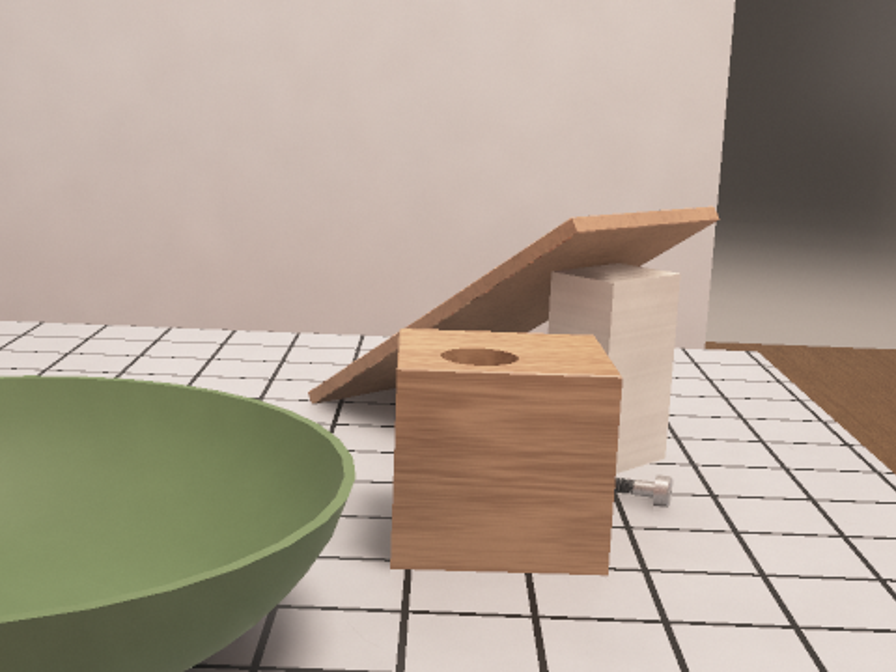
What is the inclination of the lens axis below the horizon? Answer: 12 deg
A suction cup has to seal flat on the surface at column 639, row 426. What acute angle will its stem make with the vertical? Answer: 90 deg
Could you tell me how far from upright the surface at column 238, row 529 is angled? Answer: 51 deg
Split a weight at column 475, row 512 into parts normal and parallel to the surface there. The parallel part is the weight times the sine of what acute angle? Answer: 90 deg
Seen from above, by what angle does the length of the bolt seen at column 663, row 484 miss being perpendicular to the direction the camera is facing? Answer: 17 deg
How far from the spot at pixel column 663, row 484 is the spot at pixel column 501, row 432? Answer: 98 mm
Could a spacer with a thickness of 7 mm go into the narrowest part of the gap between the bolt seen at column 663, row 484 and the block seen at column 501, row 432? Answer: yes
